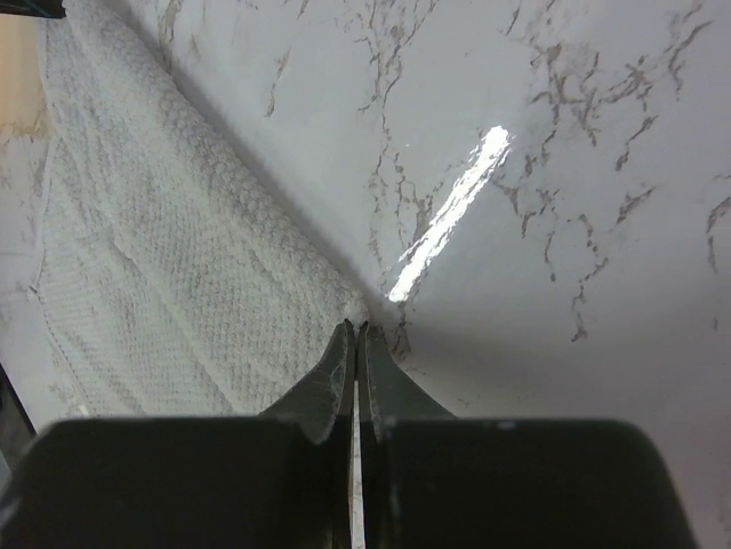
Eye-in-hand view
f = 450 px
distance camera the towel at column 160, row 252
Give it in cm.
21.6 cm
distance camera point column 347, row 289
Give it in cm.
15.4 cm
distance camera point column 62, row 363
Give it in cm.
34.2 cm
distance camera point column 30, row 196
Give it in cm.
32.7 cm
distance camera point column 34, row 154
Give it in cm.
30.6 cm
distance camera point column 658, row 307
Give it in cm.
10.1 cm
